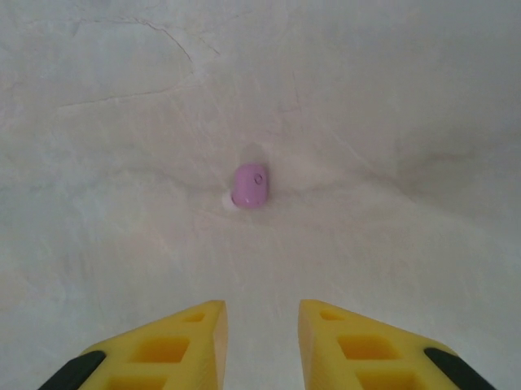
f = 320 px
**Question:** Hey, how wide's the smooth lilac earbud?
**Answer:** About 0.6 in

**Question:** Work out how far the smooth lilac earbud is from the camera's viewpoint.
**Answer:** About 5.7 in

